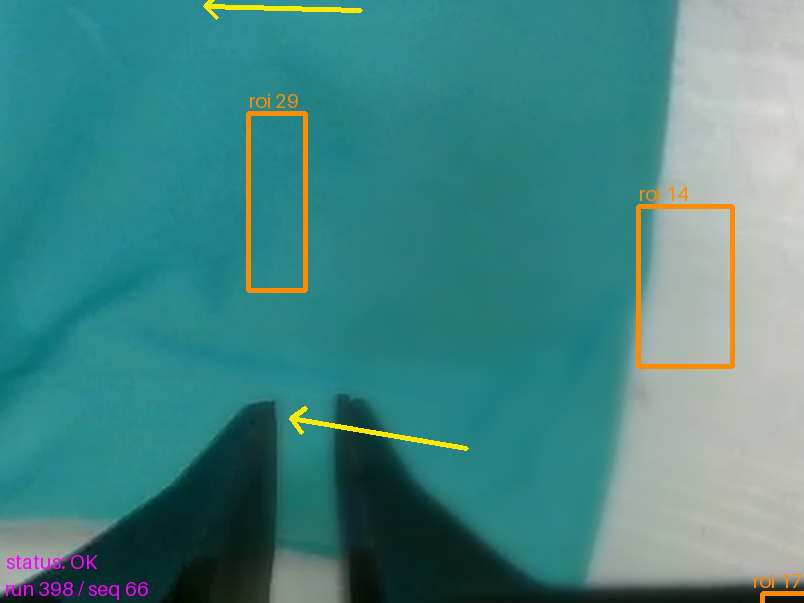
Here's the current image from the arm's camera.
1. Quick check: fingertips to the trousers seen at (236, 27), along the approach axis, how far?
3.7 in
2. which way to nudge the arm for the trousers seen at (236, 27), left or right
Left
